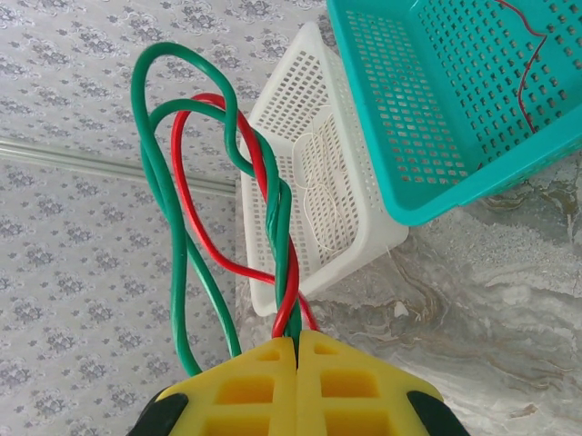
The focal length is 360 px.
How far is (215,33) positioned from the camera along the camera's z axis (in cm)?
55.3

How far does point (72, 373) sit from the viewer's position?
70.6 centimetres

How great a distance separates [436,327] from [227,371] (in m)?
0.342

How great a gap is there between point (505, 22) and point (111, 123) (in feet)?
2.352

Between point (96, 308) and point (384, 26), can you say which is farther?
point (96, 308)

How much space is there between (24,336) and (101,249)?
220mm

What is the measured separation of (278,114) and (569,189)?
0.439 meters

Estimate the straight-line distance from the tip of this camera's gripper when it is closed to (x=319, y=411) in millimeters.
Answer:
36

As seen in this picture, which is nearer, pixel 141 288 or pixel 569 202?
pixel 569 202

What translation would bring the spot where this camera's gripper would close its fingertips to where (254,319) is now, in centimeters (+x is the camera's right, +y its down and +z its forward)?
(-8.2, 17.9, 66.1)

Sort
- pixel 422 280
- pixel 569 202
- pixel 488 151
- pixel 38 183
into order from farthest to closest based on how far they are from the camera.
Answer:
pixel 38 183, pixel 422 280, pixel 488 151, pixel 569 202

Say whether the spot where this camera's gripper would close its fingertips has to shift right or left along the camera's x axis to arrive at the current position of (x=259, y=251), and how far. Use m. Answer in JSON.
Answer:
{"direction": "left", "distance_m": 0.051}

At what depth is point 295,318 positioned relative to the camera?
0.097 m

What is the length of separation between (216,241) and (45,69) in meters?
0.528

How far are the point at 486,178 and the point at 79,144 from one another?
860 mm

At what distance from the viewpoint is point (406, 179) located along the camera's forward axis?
0.311 m

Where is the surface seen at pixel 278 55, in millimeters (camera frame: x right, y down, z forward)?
(-23, -277, 602)

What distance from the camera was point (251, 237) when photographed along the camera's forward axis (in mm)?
557

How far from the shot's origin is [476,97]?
0.353 metres

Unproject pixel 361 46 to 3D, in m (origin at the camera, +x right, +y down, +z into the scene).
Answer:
(0.077, -0.191, 0.392)

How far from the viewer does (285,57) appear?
52.5 cm

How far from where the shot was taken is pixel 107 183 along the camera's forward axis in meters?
0.869

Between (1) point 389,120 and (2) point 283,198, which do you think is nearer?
(2) point 283,198

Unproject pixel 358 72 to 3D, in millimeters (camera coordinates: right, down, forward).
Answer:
(69, -152, 367)

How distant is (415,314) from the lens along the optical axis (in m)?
0.389

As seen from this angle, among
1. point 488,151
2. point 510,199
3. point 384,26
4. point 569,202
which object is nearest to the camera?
point 569,202

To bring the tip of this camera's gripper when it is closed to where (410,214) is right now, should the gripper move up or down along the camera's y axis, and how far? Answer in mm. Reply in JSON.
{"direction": "up", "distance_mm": 38}
